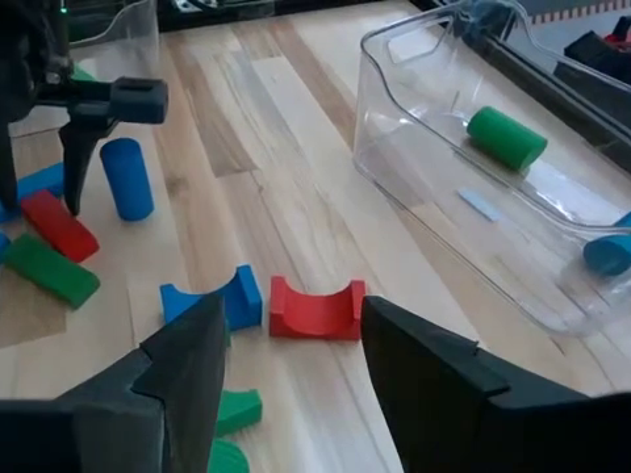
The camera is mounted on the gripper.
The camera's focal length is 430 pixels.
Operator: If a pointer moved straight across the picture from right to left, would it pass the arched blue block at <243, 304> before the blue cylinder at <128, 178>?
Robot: Yes.
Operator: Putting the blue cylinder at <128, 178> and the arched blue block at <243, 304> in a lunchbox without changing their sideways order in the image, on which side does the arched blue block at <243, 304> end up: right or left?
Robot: Right.
